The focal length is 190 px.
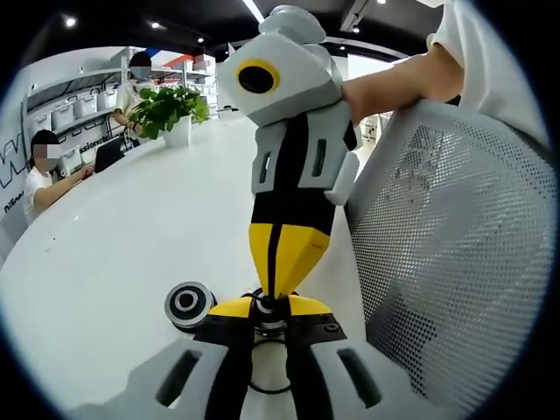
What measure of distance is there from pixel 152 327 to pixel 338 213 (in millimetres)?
254

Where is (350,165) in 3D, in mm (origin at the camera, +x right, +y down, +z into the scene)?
(42, -27, 98)

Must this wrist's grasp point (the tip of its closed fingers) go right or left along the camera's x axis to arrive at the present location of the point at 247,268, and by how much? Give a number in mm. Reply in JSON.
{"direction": "left", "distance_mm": 33}

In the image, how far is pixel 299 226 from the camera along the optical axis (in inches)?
4.01

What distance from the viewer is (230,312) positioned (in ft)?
0.29

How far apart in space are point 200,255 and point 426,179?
9.96 inches

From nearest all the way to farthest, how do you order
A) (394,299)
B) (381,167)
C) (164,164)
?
(394,299), (381,167), (164,164)

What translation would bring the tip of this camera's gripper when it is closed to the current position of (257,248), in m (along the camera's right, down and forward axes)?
(-0.016, -0.036, 0.001)

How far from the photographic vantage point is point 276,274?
0.346ft

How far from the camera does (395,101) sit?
164 millimetres

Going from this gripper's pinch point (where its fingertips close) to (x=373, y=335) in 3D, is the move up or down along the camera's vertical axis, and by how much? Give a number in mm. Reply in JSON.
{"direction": "down", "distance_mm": 50}

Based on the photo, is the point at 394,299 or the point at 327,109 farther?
the point at 394,299

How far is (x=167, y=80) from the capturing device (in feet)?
8.17

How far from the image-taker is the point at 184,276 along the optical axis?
0.16 m

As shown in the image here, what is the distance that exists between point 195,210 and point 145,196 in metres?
0.16

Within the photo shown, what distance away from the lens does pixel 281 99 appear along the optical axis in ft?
0.35

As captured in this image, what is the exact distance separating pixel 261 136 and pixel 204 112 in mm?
686

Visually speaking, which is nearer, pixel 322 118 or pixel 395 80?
pixel 322 118

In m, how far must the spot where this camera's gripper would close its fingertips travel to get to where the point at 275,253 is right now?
0.03

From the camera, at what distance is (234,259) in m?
0.18

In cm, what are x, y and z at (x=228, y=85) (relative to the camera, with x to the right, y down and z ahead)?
(-3.2, -8.5, 9.9)

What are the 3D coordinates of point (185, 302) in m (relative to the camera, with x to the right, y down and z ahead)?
(-0.071, 0.069, 0.118)

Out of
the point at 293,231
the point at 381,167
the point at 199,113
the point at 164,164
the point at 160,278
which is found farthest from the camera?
the point at 199,113

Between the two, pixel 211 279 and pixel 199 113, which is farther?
pixel 199 113

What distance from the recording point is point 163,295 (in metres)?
0.14

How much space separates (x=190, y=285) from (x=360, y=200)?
0.23 m

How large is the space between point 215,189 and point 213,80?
16.565ft
